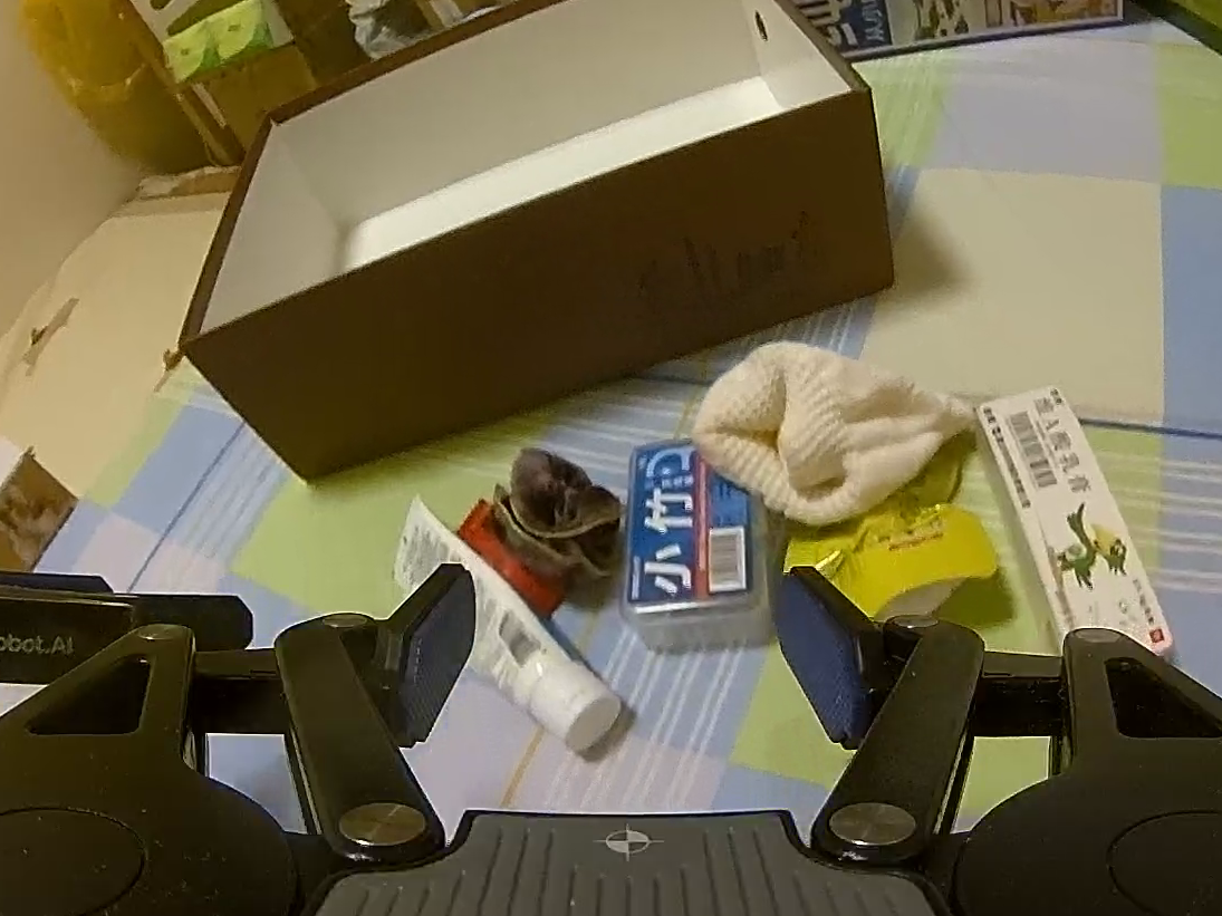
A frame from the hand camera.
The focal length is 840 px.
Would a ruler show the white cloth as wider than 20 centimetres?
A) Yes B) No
B) No
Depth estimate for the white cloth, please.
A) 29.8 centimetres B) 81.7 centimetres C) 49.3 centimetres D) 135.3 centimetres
A) 29.8 centimetres
